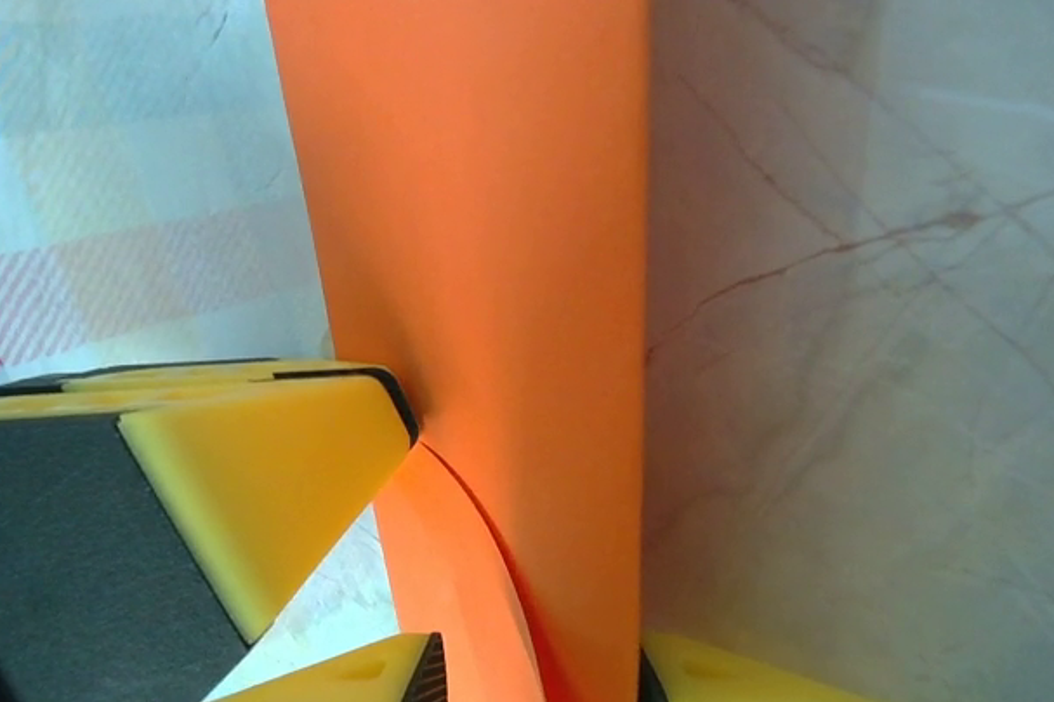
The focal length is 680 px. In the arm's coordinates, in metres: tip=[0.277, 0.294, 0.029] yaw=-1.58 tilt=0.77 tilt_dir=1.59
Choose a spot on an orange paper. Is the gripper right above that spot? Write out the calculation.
Orange paper: pixel (469, 120)
Spot straight below the gripper: (590, 617)
Gap right in the image ≈ -0.024 m
Gap up in the image ≈ 0.067 m
Image right, in the arm's axes = (cos(yaw), sin(yaw)) = (cos(-1.58), sin(-1.58)) = (-0.009, -1.000)
Image up, in the arm's axes = (-sin(yaw), cos(yaw)) = (1.000, -0.009)
Move = gap right · image right + gap up · image up = -0.024 · (-0.009, -1.000) + 0.067 · (1.000, -0.009) = (0.067, 0.023) m
New position = tip + move = (0.277, 0.294) + (0.067, 0.023) = (0.344, 0.317) m
Length of the move = √(0.067² + 0.023²) = 0.071 m
Lined up (within 0.02 m)? 0.071 ≥ 0.02, so no
